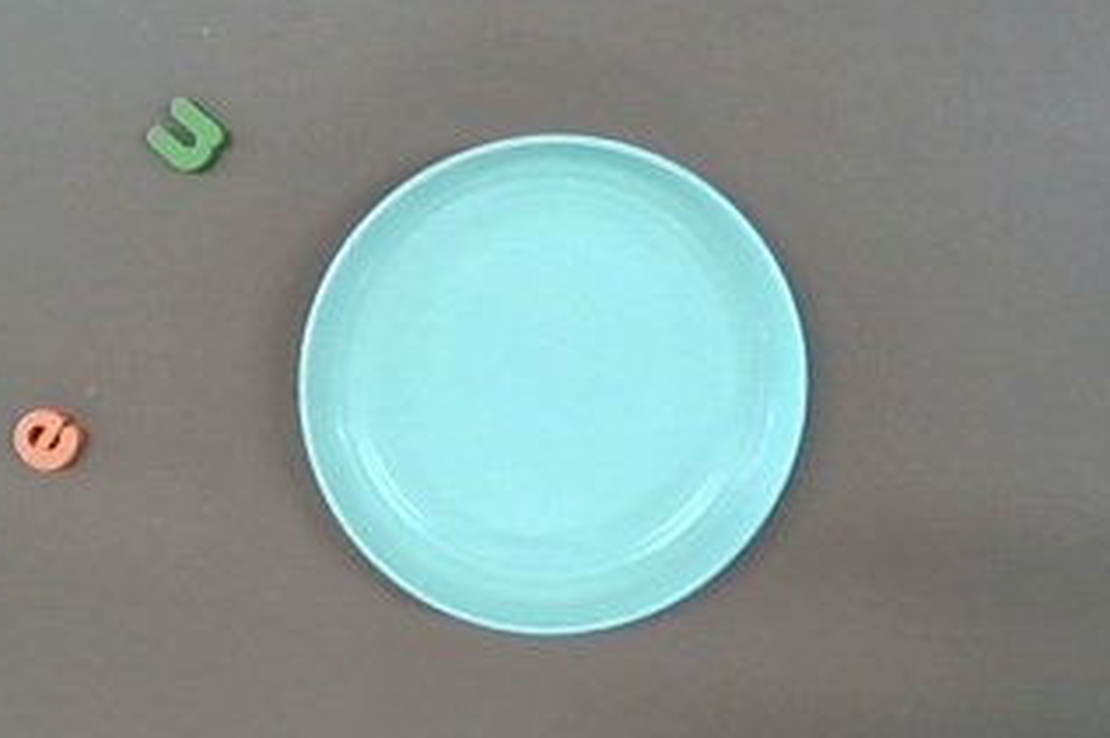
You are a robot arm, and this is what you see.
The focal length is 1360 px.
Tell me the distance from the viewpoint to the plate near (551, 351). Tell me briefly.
54.4 centimetres, roughly.
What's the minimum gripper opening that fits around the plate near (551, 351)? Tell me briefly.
Close to 19.6 centimetres.
